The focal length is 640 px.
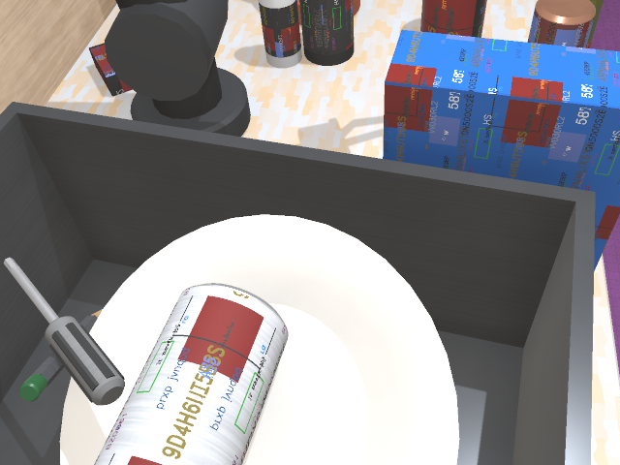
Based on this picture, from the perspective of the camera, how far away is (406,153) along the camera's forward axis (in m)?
0.42

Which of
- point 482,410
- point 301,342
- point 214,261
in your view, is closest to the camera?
point 301,342

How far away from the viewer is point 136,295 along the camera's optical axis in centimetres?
41.6

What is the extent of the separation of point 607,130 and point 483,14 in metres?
0.42

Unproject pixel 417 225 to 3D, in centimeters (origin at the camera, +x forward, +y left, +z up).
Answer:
(42.5, -7.1, 0.5)

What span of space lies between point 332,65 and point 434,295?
0.38 meters

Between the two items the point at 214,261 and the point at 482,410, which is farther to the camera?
the point at 482,410

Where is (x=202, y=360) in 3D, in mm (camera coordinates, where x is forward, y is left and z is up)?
(317, 52, -63)

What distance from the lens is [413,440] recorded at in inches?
13.22

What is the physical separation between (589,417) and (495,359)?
0.21 meters

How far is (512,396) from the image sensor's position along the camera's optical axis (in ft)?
1.54

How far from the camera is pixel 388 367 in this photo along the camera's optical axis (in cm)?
35.5

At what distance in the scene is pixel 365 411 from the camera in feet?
1.18

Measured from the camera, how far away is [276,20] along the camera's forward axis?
2.347ft

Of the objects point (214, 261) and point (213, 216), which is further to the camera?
point (213, 216)

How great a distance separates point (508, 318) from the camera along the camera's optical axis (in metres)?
0.47

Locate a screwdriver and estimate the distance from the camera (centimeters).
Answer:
[75, 348], 36.5 centimeters

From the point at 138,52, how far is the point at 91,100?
0.19m
